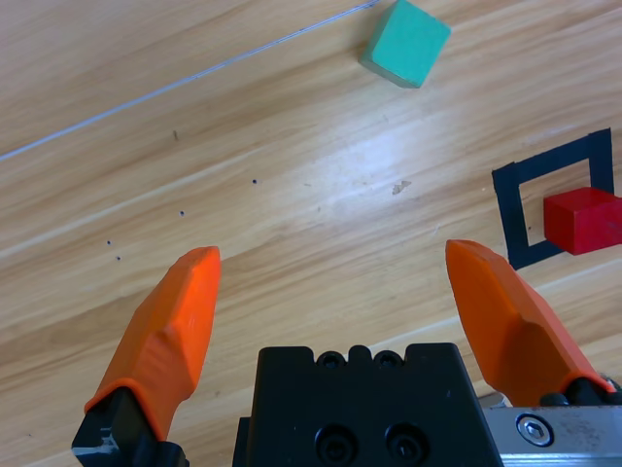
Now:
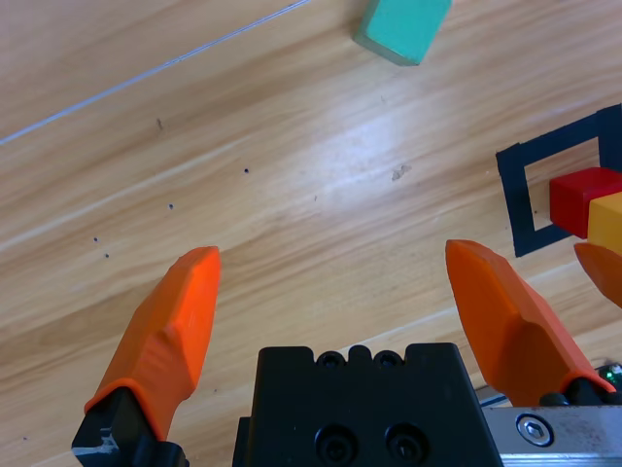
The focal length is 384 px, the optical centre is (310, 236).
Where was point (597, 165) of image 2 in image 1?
[588, 185]
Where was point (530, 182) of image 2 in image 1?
[524, 200]
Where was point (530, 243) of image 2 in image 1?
[524, 258]
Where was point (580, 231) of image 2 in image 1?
[572, 247]
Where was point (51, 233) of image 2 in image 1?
[67, 236]
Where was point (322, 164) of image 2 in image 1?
[326, 177]
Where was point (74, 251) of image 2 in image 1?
[87, 253]
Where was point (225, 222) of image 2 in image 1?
[233, 229]
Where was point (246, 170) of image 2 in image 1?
[254, 181]
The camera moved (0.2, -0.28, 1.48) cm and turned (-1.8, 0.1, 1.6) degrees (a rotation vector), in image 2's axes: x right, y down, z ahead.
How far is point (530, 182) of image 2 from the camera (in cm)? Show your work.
Same point in image 1: (524, 200)
Lens distortion: small
Without the rotation = (524, 200) rotated by (1.8, -0.1, -1.6) degrees = (523, 182)
Disparity in x = 523 - 530 = -7 px, too small to triangulate
Depth: about 31.8 cm
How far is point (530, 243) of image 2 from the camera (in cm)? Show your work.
Same point in image 1: (524, 258)
Lens distortion: small
Without the rotation = (524, 258) rotated by (1.8, -0.1, -1.6) degrees = (523, 240)
Disparity in x = 523 - 530 = -7 px, too small to triangulate
Depth: about 34.2 cm
